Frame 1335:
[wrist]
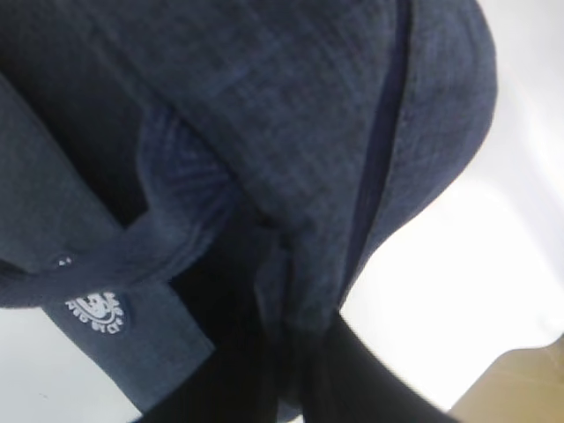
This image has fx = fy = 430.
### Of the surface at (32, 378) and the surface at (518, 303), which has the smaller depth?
surface at (32, 378)

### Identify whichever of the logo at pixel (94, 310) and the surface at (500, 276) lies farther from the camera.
surface at (500, 276)

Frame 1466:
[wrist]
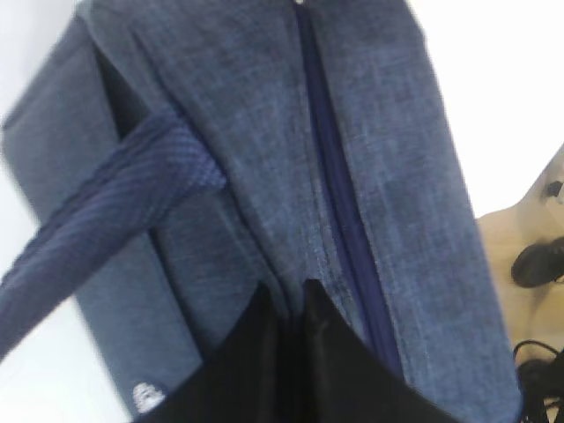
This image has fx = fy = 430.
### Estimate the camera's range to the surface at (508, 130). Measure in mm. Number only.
439

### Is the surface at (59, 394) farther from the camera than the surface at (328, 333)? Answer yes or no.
yes

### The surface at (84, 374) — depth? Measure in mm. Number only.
291

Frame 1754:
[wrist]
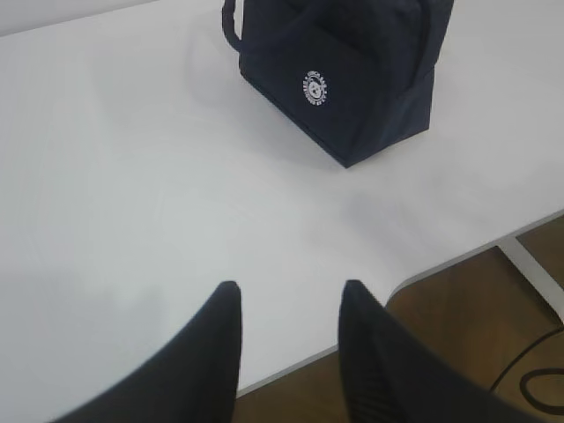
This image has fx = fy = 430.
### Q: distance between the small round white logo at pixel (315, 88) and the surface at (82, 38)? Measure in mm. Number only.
399

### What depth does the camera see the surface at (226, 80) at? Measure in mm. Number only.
571

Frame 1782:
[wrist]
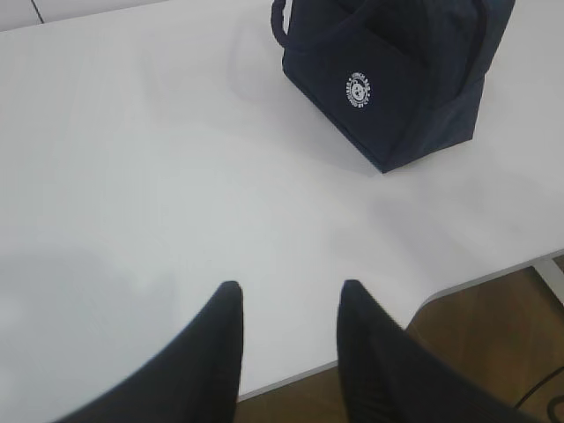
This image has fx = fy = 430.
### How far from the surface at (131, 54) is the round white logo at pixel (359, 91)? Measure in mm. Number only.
350

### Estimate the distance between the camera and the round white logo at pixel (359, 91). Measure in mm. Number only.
429

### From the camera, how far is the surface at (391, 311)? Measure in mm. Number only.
368

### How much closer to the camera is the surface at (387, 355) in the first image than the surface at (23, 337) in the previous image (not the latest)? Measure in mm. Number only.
72

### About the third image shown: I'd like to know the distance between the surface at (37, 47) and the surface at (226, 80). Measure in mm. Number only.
286

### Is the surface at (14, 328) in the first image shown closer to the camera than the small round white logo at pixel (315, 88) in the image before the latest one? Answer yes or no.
yes

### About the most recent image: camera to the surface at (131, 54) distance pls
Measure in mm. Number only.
608

